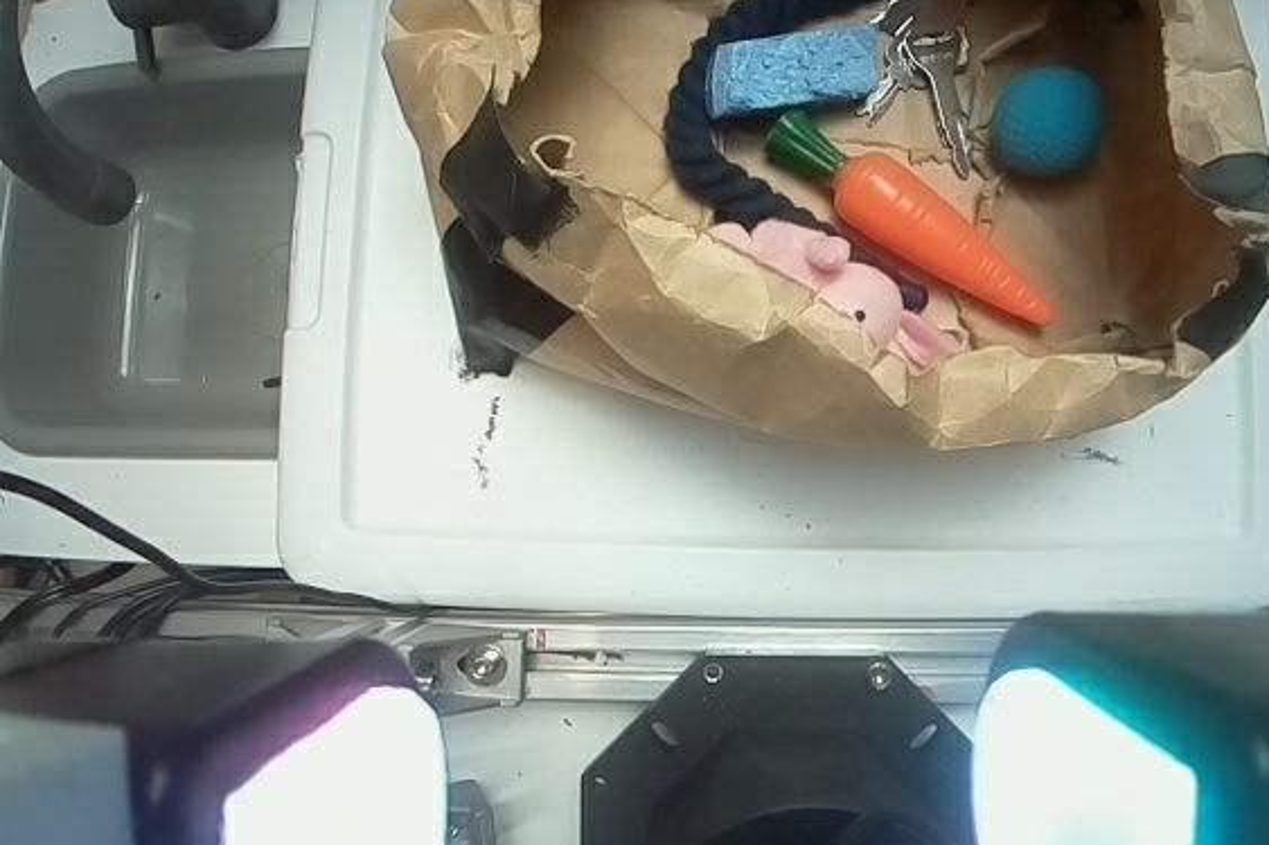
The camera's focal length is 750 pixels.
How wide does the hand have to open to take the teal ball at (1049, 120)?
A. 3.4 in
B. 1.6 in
B
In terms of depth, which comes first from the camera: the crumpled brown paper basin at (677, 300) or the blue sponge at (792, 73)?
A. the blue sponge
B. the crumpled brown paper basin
B
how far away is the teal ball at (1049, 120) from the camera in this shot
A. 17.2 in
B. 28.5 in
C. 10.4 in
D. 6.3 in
C
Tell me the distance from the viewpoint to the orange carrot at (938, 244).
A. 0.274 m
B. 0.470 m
A
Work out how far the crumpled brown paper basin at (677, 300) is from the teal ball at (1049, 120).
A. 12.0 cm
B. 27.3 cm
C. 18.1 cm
C
